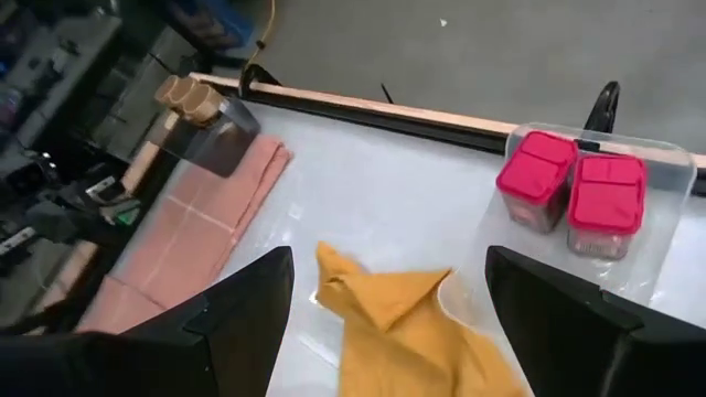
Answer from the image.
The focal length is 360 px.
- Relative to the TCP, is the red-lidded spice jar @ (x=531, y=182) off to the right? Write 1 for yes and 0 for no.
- 1
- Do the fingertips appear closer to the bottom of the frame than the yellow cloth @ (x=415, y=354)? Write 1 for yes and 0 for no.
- 0.
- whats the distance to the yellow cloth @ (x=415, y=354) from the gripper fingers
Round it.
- 29 cm.
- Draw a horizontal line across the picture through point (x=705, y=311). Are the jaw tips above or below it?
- The jaw tips appear above point (x=705, y=311) in the picture.
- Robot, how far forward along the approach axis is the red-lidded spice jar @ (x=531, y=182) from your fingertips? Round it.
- Something like 20 cm.
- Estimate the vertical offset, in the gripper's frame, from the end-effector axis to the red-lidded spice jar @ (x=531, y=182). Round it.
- You'd move 4 cm down.
